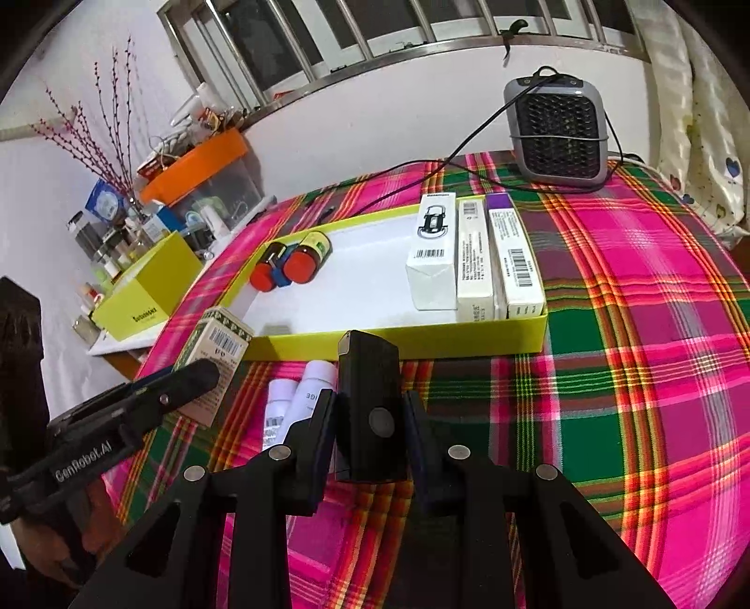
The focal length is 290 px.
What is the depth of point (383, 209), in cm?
35.3
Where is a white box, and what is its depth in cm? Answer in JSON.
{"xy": [431, 263], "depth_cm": 17.2}
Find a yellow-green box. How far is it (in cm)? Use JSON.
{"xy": [149, 290], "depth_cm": 36.9}
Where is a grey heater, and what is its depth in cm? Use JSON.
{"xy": [558, 123], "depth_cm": 20.6}
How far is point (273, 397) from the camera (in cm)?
17.6
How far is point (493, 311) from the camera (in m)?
0.16
